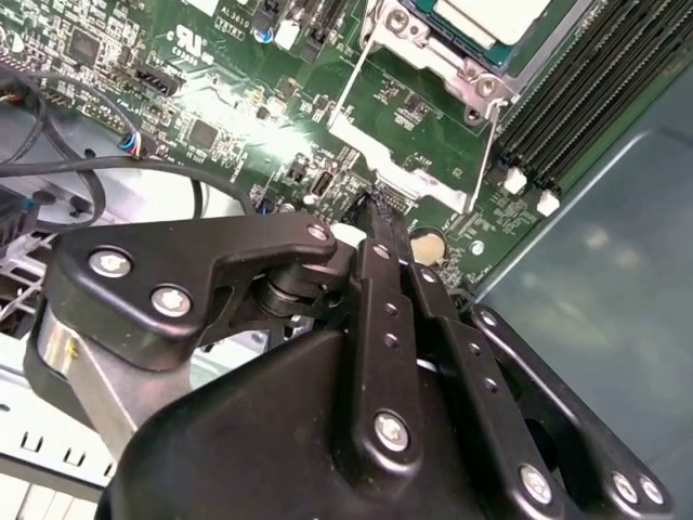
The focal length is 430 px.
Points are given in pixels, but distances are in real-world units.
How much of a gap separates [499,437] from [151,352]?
0.061m

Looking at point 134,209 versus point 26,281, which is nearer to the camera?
point 26,281

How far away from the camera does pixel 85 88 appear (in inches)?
7.49

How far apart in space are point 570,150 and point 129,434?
206 mm

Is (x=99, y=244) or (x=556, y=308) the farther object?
(x=556, y=308)

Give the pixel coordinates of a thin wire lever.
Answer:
(349,81)

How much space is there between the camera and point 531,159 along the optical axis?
200 millimetres

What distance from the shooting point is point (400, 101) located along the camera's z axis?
0.630 ft

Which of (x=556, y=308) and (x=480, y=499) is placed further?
(x=556, y=308)

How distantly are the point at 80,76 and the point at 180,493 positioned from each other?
20.1 cm

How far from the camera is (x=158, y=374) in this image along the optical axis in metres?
0.073

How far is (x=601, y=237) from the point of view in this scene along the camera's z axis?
0.182 meters

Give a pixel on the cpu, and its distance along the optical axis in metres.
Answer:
(500, 16), 0.166 metres

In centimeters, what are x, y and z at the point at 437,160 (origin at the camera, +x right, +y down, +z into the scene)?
(4.4, -4.6, 20.5)

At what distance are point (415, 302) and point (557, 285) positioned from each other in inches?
4.07

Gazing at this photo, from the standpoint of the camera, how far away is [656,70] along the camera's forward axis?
0.592ft

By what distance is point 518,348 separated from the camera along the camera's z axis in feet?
0.387

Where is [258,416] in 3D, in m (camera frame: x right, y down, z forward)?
(-0.013, 0.024, 0.065)

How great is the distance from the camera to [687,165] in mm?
162
